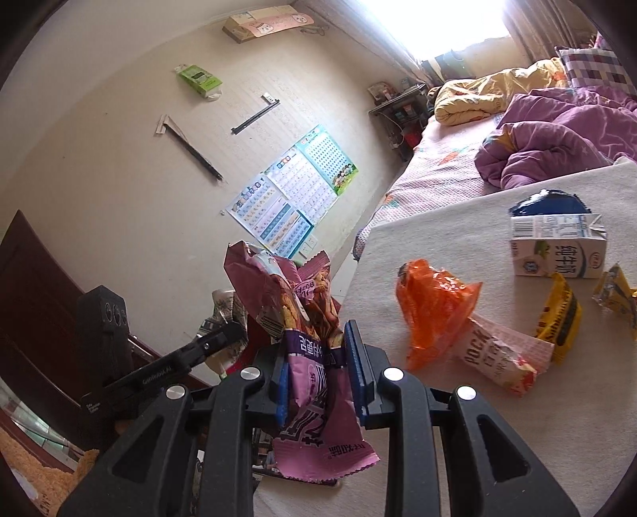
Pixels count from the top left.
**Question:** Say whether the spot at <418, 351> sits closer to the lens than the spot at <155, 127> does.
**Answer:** Yes

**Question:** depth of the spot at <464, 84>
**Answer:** 119.4 cm

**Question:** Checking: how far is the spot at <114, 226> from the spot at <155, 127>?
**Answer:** 70.4 cm

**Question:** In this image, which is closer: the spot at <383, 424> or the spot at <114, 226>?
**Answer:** The spot at <383, 424>

